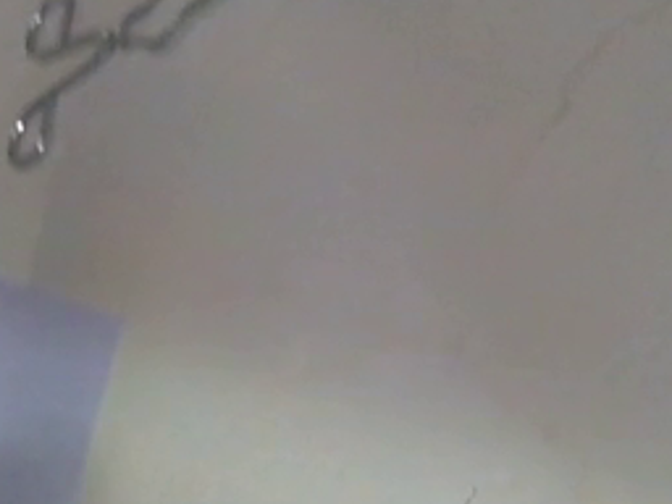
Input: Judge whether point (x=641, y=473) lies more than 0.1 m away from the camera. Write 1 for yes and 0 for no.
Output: 1
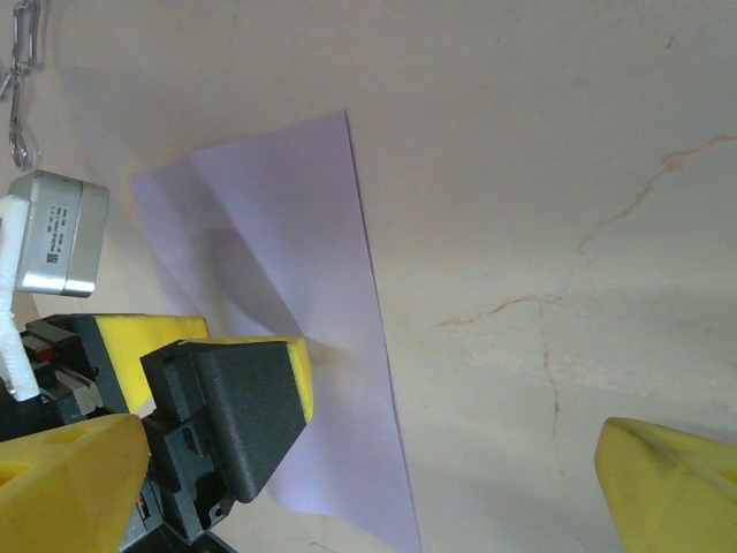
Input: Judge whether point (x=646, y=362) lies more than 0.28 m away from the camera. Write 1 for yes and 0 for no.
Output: 0
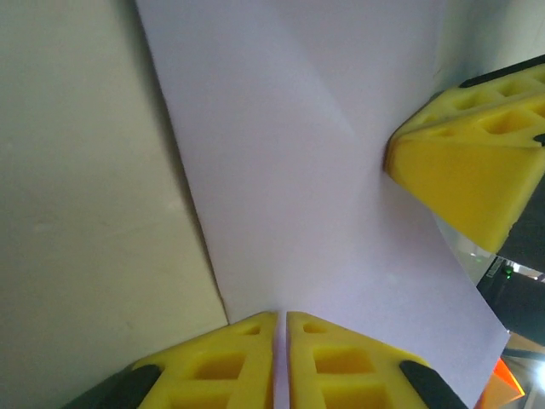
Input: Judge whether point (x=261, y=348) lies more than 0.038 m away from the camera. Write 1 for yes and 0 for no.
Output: 1
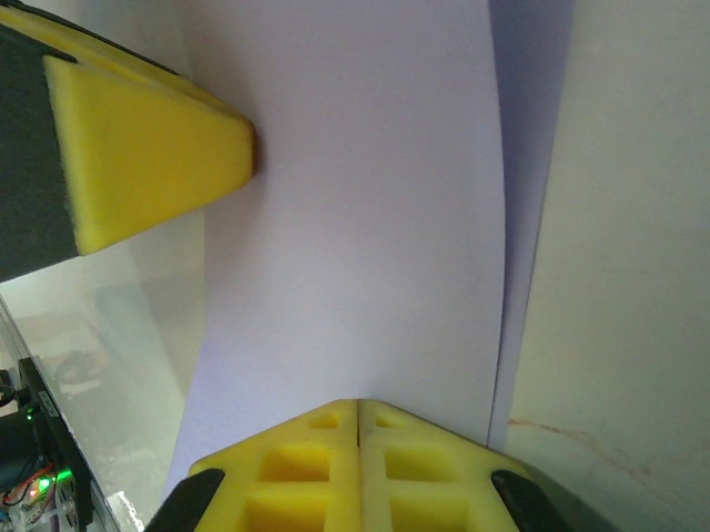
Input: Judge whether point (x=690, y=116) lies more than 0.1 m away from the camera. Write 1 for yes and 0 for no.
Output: 0
